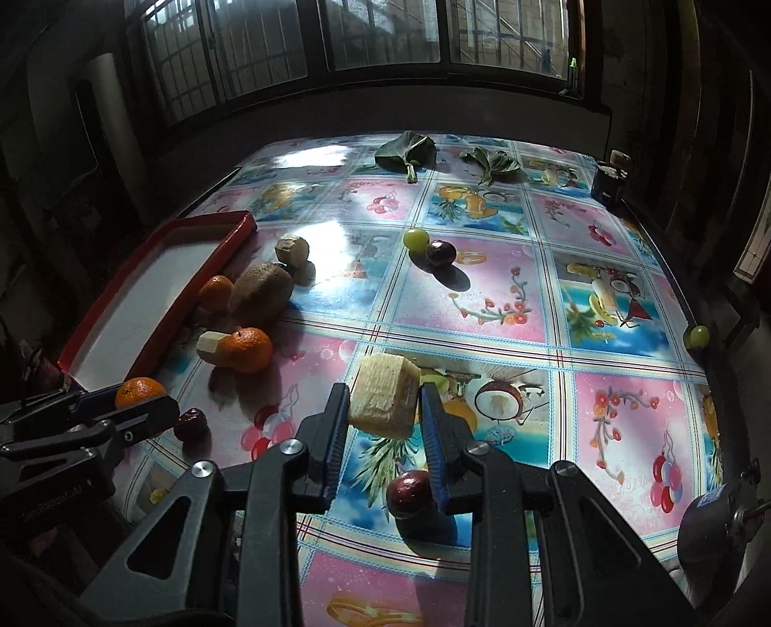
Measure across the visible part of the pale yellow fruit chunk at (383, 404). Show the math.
Real size: about 3.2 cm
Opposite edges: (378, 436), (391, 354)
Apparent size = sqrt((391 - 378)^2 + (436 - 354)^2) = 83 px
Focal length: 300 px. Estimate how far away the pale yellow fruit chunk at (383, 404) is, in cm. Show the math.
Depth = focal length * real size / apparent size = 300 * 3.2 / 83 = 11.6 cm
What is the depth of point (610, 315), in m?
0.208
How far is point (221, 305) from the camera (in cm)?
24.3
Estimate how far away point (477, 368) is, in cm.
19.5
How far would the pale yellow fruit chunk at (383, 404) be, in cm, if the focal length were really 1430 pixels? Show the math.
Depth = focal length * real size / apparent size = 1430 * 3.2 / 83 = 55.1 cm
